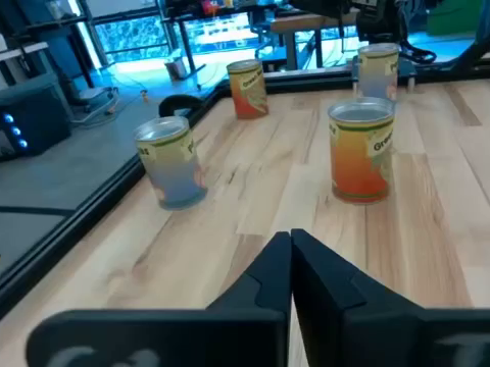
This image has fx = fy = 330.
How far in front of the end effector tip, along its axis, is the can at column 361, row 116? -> 23.4 cm
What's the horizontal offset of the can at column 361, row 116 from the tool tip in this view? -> right by 9.2 cm
